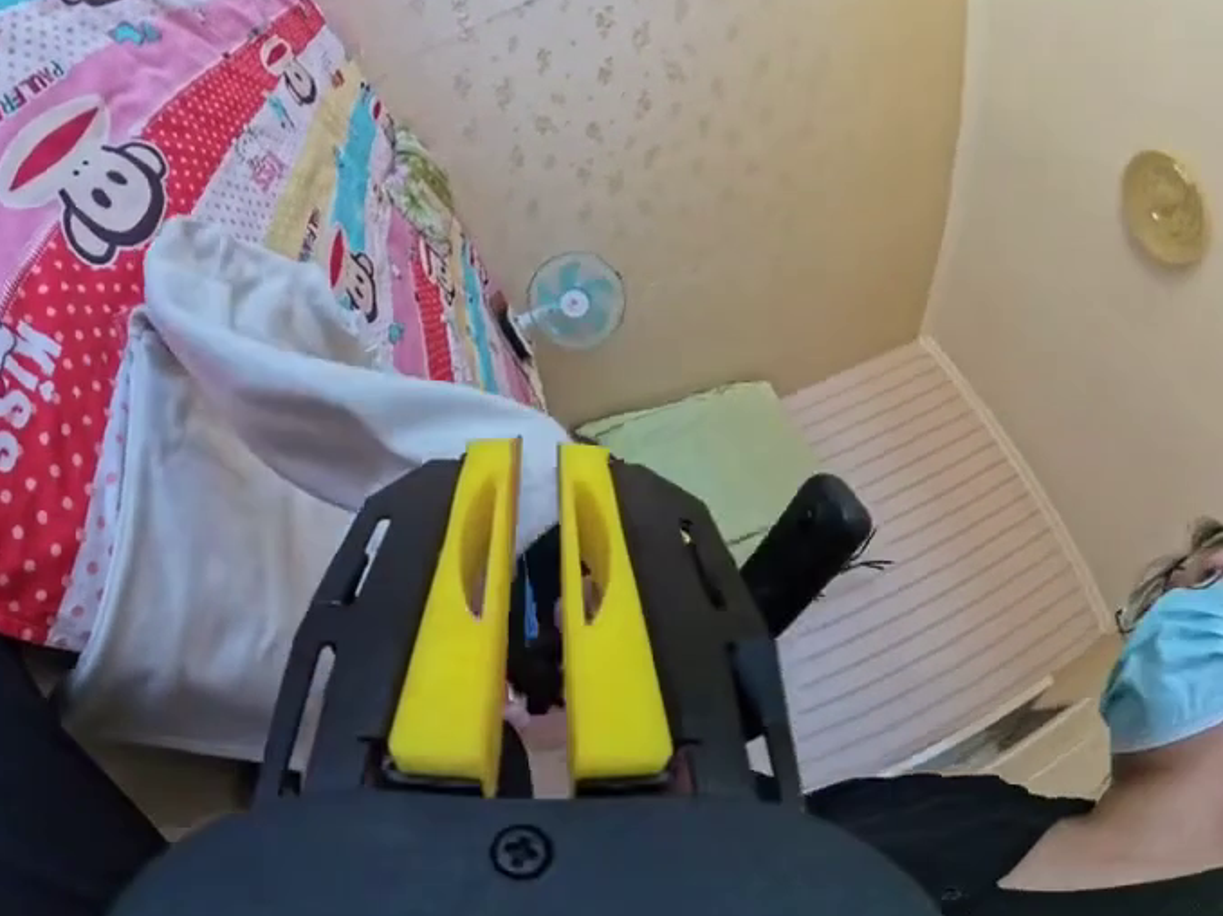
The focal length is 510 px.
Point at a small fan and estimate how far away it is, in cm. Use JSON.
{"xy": [576, 296], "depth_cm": 180.9}
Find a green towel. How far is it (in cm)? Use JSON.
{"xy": [738, 453], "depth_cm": 254.4}
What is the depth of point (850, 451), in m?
2.637
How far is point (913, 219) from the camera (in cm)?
199.8
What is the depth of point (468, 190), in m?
1.645
